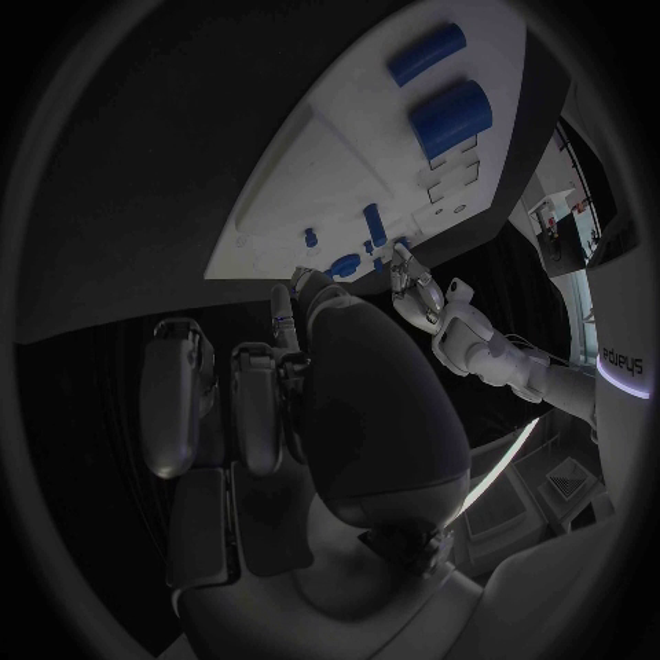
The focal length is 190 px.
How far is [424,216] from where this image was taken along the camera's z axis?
25.0 cm

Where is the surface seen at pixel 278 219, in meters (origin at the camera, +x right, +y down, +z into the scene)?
(-0.045, -0.085, 0.162)

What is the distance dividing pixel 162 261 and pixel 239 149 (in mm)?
146

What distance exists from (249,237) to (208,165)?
0.291ft

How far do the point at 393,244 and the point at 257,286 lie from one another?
0.878 feet

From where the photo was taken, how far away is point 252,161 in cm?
11.6

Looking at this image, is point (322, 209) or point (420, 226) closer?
point (322, 209)

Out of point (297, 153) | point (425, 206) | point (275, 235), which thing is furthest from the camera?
point (425, 206)

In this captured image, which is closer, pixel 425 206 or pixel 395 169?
pixel 395 169

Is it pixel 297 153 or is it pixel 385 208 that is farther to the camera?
pixel 385 208

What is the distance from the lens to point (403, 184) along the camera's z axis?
0.18 meters

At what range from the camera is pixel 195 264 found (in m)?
0.20

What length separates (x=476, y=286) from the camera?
0.91 metres

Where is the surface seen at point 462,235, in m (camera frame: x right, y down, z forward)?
(0.380, -0.208, 0.402)

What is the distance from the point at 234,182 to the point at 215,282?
164 millimetres

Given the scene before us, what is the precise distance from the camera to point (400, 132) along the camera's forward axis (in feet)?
0.38

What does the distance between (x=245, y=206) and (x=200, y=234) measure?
0.220ft

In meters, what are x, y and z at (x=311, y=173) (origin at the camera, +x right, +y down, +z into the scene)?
(-0.011, -0.097, 0.125)

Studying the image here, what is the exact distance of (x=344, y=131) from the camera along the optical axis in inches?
4.22

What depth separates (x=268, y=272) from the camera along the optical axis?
0.29 meters

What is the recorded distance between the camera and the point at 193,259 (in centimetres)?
18.5

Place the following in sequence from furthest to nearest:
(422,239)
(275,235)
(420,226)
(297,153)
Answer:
(422,239)
(420,226)
(275,235)
(297,153)

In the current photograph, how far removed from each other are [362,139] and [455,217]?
279 millimetres
